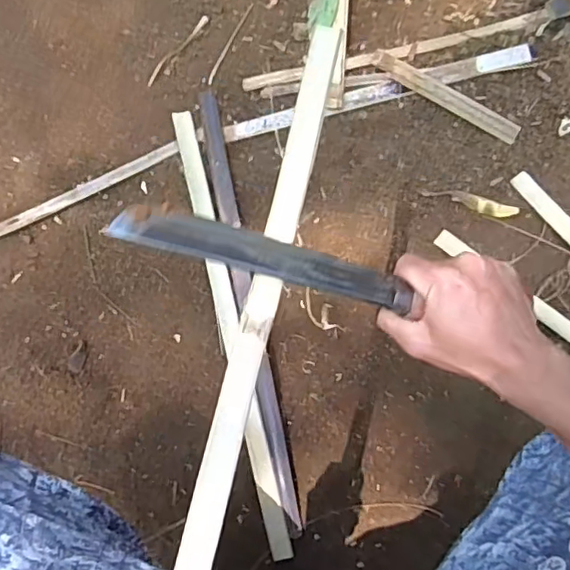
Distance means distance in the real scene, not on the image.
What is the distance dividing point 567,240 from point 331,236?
0.350 m

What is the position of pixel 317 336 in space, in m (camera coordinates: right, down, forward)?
(0.047, 0.079, 0.858)

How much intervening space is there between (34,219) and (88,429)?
1.168ft

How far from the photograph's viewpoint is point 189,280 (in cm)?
87.6

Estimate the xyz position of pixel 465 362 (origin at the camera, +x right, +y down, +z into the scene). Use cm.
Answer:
(13.4, 5.9, 42.8)

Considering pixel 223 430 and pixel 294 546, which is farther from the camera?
pixel 294 546

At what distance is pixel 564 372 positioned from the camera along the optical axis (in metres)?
0.405

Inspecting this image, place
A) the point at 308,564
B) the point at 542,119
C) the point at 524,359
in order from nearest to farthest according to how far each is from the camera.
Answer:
the point at 524,359 → the point at 308,564 → the point at 542,119

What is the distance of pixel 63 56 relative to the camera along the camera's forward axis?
1.007 m

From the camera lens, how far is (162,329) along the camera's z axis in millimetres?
870

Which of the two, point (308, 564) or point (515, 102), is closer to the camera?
point (308, 564)

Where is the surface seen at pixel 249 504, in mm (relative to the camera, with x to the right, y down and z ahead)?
(-52, 311, 792)

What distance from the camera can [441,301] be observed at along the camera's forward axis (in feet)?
1.398

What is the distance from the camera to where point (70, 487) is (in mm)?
553

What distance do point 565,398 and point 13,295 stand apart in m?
0.799

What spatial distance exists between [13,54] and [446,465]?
39.52 inches

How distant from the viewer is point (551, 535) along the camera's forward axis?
504 millimetres

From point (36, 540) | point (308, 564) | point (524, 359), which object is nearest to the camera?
point (524, 359)

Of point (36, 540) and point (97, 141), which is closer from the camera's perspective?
point (36, 540)

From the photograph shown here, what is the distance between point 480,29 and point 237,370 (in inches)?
29.27

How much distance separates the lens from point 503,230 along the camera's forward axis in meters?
0.869

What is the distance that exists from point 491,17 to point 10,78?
81.9 centimetres

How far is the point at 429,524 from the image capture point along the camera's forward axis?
78.2cm
